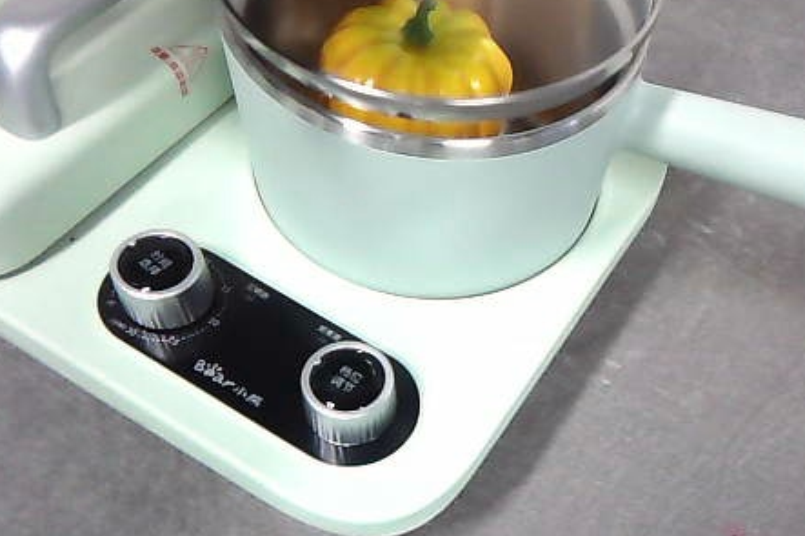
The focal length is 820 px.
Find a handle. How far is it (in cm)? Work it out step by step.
Location: (780, 157)
Edges: (723, 181), (742, 105)
Apparent size = √((742 - 723)² + (181 - 105)²) = 78 px
Physical size ≈ 2.9 cm
Distance = focal length × physical size / apparent size = 820 × 2.9 / 78 = 30.5 cm
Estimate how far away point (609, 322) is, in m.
0.410
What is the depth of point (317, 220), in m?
0.313
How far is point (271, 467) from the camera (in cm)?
29.1
